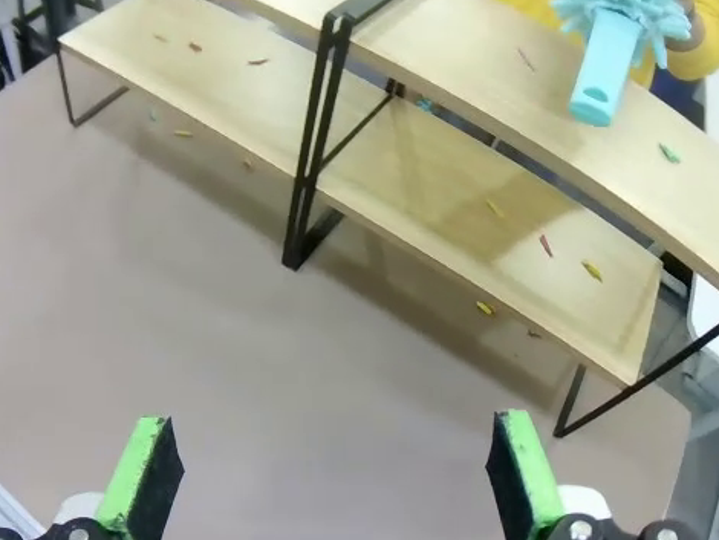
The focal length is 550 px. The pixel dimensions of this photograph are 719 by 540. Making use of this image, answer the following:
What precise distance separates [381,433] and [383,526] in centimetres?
10.7

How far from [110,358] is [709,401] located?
187.8cm

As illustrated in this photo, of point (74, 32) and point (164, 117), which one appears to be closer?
point (74, 32)

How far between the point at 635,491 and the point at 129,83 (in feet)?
2.70

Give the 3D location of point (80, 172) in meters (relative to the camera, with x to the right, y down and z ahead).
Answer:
(-0.393, -0.140, 0.701)

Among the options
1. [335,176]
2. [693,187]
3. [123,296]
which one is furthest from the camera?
[123,296]

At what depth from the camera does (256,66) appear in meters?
0.65

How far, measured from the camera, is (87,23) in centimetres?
63.7

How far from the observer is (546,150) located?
39.2 centimetres

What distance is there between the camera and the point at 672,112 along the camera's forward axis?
48.0cm

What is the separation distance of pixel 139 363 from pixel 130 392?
0.04m

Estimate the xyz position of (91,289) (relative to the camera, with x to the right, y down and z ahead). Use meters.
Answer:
(-0.327, 0.024, 0.618)

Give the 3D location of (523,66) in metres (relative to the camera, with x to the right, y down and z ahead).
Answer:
(0.146, -0.178, 0.447)

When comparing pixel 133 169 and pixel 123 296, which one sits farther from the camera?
pixel 133 169

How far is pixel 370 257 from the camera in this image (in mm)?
725

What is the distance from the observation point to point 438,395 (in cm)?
64.3

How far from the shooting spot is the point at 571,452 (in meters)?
0.64

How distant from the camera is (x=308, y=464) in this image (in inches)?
22.44

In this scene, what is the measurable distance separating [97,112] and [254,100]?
0.33 m

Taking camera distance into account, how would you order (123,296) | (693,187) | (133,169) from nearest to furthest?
(693,187) → (123,296) → (133,169)

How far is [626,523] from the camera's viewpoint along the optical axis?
597 millimetres

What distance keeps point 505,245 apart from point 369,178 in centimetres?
16.1

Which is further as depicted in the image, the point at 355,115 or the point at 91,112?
the point at 91,112
